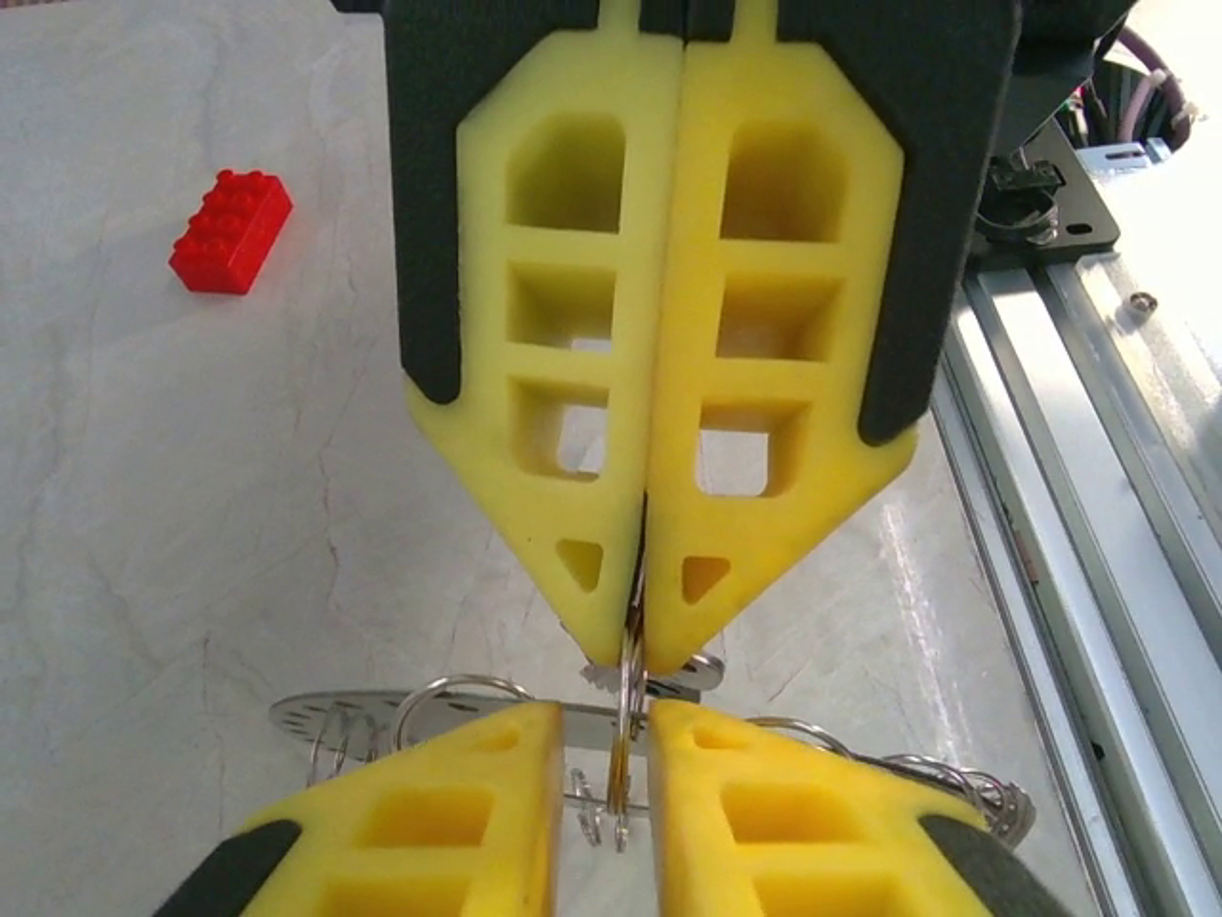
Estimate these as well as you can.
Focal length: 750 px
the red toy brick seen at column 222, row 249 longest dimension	6.6 cm.
